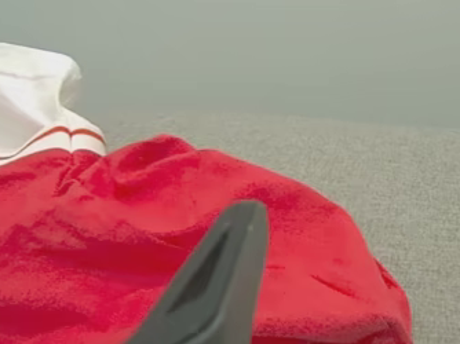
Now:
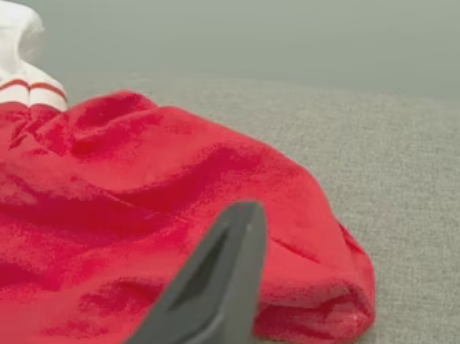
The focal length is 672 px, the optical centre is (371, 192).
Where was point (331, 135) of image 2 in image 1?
[358, 169]
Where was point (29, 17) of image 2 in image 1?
[68, 65]
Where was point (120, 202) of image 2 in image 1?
[164, 245]
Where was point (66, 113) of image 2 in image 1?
[107, 157]
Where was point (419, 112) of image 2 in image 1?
[442, 143]
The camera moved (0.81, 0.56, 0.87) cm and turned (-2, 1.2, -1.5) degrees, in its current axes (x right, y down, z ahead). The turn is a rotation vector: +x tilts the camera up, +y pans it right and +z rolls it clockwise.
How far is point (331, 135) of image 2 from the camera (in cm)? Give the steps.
Same point in image 1: (358, 169)
Lens distortion: small
With the camera's turn undone = (358, 169) rotated by (2, -1.2, 1.5) degrees = (345, 145)
Disparity in x = 345 - 331 = 14 px
Pixels from centre = 345 - 371 = -26 px
Depth = (focal length * move right - pixels from centre * move ahead) / disparity = (672 * 0.81 - (-26) * 0.87) / 14 = (544.32 - (-22.62)) / 14 = 566.94 / 14 = 40.5 cm
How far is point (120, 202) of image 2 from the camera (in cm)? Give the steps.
Same point in image 1: (164, 245)
Lens distortion: small
With the camera's turn undone = (164, 245) rotated by (2, -1.2, 1.5) degrees = (148, 216)
Disparity in x = 148 - 120 = 28 px
Pixels from centre = 148 - 371 = -223 px
Depth = (focal length * move right - pixels from centre * move ahead) / disparity = (672 * 0.81 - (-223) * 0.87) / 28 = (544.32 - (-194.01)) / 28 = 738.33 / 28 = 26.4 cm
